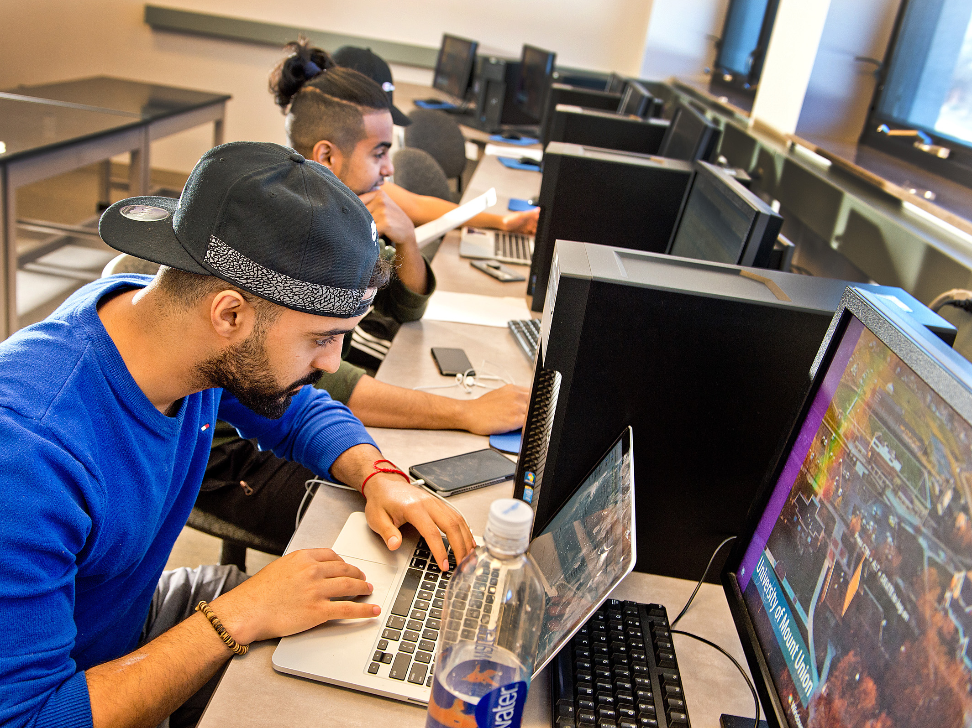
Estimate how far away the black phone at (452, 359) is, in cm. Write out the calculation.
Edges: (431, 348), (473, 374)
Actual span across the view ≈ 10.0 cm
Apparent span = √((473 − 431)² + (374 − 348)²) = 49 px
Focal length ≈ 790 px
Distance from the camera = focal length × actual span / apparent span = 790 × 10.0 / 49 = 161.2 cm
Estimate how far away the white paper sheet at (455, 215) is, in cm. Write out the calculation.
Edges: (415, 240), (495, 192)
Actual span across the view ≈ 22.4 cm
Apparent span = √((495 − 415)² + (240 − 192)²) = 93 px
Distance from the camera = focal length × actual span / apparent span = 790 × 22.4 / 93 = 190.3 cm
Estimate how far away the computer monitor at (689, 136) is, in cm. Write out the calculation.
Edges: (690, 105), (668, 157)
Actual span across the view ≈ 14.5 cm
Apparent span = √((690 − 668)² + (157 − 105)²) = 56 px
Distance from the camera = focal length × actual span / apparent span = 790 × 14.5 / 56 = 204.6 cm
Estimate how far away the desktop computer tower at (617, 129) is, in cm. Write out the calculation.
Edges: (552, 121), (663, 137)
Actual span across the view ≈ 35.5 cm
Apparent span = √((663 − 552)² + (137 − 121)²) = 112 px
Distance from the camera = focal length × actual span / apparent span = 790 × 35.5 / 112 = 250.4 cm
